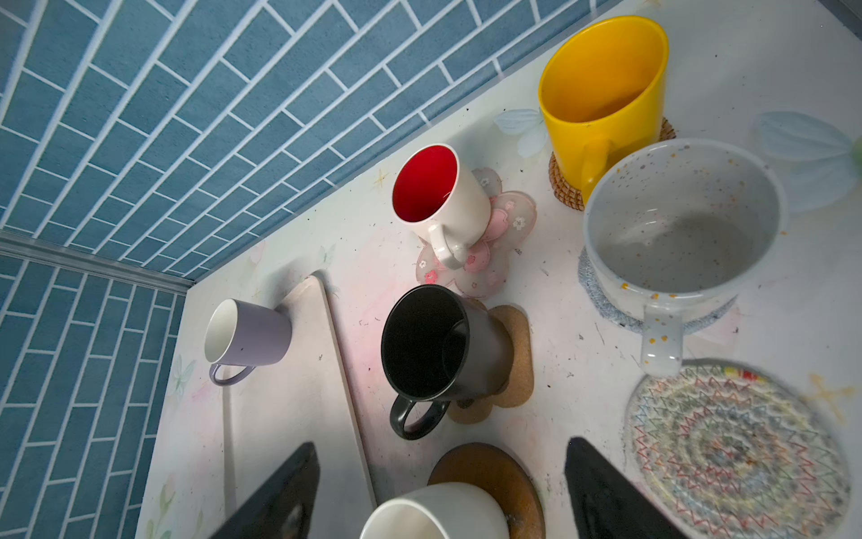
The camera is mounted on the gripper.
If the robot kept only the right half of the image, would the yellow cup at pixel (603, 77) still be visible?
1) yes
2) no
1
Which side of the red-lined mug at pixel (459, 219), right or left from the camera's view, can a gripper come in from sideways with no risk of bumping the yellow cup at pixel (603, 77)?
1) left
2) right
1
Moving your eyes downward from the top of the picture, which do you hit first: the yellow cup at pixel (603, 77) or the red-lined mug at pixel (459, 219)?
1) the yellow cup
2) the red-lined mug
1
